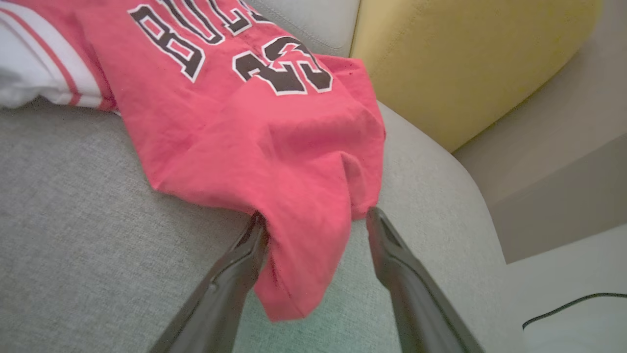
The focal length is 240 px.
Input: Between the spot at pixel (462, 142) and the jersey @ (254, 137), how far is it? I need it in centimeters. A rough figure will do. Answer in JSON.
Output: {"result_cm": 58}
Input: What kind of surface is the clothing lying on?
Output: A grey fabric sofa or cushioned seat
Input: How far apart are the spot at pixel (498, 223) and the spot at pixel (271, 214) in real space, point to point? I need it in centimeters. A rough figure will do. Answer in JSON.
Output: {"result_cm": 57}
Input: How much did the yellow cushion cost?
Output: Can't tell from the photo
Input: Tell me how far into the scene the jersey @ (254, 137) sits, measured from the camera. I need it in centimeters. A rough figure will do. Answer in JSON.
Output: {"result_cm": 13}
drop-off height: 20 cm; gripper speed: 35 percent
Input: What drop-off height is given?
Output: 20 cm
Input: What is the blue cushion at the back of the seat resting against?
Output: There is no blue cushion in view; the cushion at the back is yellow.
